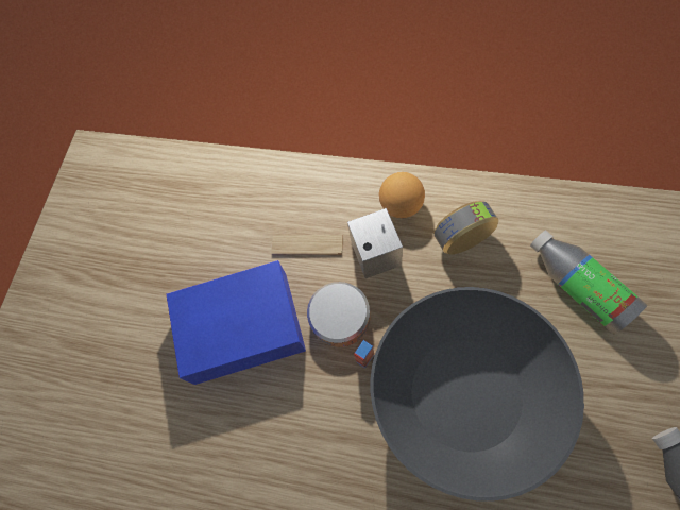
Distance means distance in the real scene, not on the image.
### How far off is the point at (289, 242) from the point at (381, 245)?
Approx. 156 mm

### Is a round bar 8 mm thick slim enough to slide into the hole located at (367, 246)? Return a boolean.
True

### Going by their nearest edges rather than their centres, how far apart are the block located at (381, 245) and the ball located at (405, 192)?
Approx. 12 mm

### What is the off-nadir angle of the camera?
Approx. 23 degrees

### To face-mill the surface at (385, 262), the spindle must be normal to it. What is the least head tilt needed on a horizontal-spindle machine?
Approx. 0 degrees

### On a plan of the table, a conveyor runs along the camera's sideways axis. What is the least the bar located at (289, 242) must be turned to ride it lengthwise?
Approx. 2 degrees

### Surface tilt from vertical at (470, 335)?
Approx. 50 degrees

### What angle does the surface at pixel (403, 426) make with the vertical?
Approx. 42 degrees

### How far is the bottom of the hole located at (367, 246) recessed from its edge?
Approx. 14 mm

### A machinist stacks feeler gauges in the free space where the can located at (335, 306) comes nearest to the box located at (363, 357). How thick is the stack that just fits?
Approx. 14 mm

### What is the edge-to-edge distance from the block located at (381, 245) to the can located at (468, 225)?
Approx. 52 mm

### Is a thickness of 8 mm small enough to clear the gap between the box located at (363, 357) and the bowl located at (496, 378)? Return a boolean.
True

